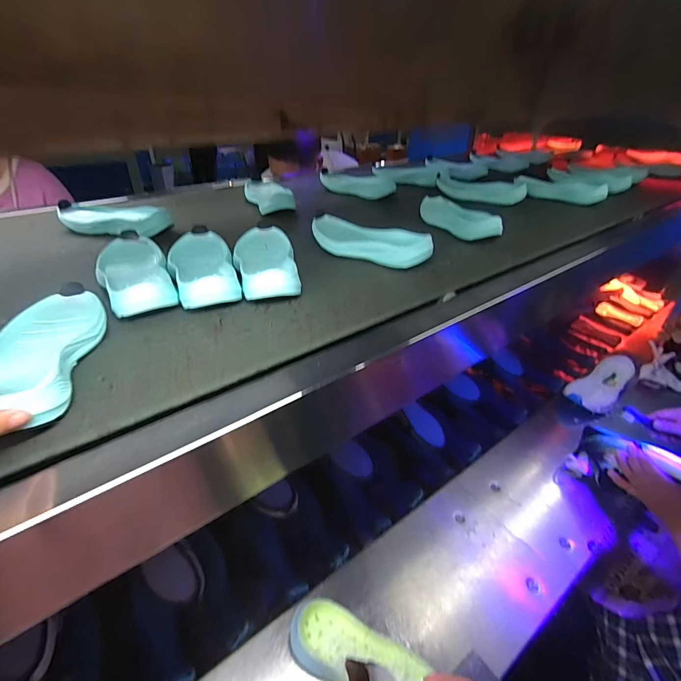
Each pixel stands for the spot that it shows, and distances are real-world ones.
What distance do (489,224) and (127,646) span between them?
872 mm

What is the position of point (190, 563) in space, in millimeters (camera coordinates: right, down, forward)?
(-251, 373, 644)

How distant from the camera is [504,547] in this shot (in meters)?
0.657

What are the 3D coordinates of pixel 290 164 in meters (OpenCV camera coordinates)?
(-0.168, -0.590, 1.286)

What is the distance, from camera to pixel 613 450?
2.305ft

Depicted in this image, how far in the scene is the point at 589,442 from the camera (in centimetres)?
76.8

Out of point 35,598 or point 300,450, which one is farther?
point 300,450

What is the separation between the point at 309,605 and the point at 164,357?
16.38 inches

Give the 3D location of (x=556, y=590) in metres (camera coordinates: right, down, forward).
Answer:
(0.340, 0.395, 0.605)

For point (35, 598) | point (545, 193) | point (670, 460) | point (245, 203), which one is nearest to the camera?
point (35, 598)

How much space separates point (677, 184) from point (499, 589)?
1425mm

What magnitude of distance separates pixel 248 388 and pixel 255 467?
41.9 centimetres

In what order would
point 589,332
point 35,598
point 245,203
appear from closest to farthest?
point 35,598 → point 245,203 → point 589,332

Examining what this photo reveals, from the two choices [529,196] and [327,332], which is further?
[529,196]

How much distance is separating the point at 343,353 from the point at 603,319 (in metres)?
1.435

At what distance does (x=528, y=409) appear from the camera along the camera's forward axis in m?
1.048

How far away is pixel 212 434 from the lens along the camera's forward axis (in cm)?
29.9

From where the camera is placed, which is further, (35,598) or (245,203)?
(245,203)

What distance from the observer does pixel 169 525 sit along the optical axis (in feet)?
2.175

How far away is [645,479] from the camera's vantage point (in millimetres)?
640

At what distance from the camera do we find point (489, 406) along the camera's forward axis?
101.6 centimetres

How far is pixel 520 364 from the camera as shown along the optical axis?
1.142m

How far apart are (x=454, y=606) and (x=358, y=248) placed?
1.853 feet
